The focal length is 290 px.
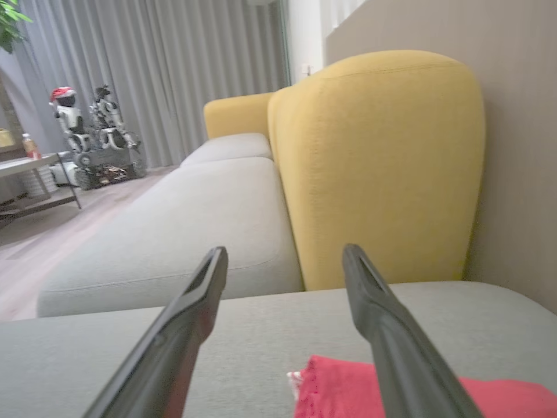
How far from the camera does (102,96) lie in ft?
10.061

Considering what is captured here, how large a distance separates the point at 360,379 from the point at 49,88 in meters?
4.393

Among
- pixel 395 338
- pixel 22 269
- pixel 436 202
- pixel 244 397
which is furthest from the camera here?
pixel 22 269

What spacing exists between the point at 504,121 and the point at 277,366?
49.1 centimetres

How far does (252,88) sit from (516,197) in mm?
3423

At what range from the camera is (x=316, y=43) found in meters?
1.763

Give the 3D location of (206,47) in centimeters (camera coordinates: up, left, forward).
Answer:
(179.0, 80.4, 332.1)

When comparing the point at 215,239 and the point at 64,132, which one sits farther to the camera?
the point at 64,132

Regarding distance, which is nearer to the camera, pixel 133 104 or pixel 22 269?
pixel 22 269

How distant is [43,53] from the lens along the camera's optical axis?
3.221 m

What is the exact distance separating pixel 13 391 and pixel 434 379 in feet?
1.383

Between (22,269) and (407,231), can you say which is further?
(22,269)

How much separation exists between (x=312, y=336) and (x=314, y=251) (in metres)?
0.222

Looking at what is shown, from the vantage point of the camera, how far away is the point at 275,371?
10.75 inches

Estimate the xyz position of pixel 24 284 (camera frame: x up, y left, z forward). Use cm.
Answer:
(-34.4, 117.2, 127.1)

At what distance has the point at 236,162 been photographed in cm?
142.6

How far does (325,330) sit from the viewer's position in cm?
32.5

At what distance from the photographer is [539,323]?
0.315 meters

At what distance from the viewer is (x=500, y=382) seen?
0.680 ft

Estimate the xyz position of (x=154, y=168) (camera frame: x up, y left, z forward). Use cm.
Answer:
(51.0, 156.6, 366.4)

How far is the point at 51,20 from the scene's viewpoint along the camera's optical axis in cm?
313.6

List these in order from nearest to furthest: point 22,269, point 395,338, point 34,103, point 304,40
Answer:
point 395,338 < point 22,269 < point 304,40 < point 34,103

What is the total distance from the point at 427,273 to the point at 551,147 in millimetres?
267
